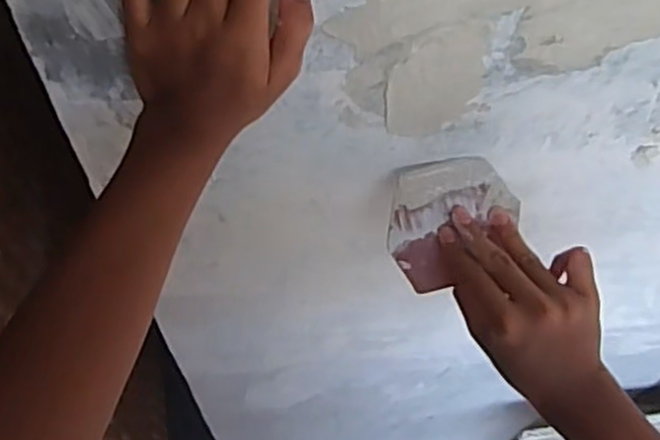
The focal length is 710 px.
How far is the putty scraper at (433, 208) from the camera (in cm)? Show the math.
Edges: (449, 158), (449, 287)
Real size ≈ 9.7 cm
Size in pixels = 287 − 158 = 129 px
Distance from the camera = focal length × real size ÷ size in pixels = 710 × 9.7 ÷ 129 = 53.4 cm
